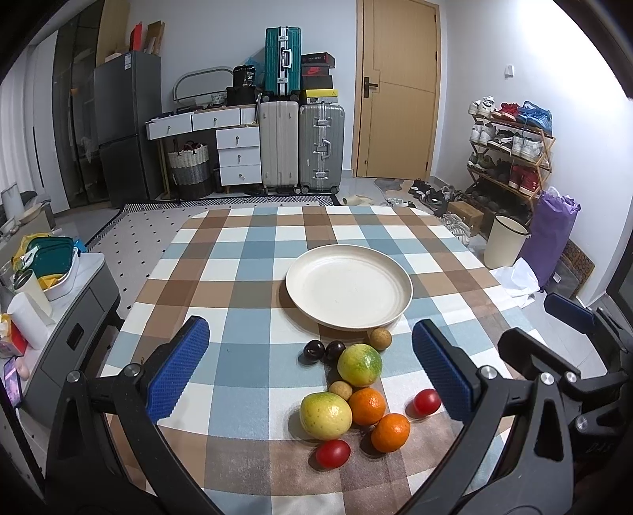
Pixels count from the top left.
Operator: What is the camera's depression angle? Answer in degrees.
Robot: 35
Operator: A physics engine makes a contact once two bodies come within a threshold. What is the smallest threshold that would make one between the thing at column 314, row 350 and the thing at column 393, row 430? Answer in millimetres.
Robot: 103
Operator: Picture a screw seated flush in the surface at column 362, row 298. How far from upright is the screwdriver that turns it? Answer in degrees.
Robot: 2
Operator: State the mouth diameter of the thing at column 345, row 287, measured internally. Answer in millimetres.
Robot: 184
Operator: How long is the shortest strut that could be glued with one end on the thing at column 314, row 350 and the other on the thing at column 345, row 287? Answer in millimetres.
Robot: 52
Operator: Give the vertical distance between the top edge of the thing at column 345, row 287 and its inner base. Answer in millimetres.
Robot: 22
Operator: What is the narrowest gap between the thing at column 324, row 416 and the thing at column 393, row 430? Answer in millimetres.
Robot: 22
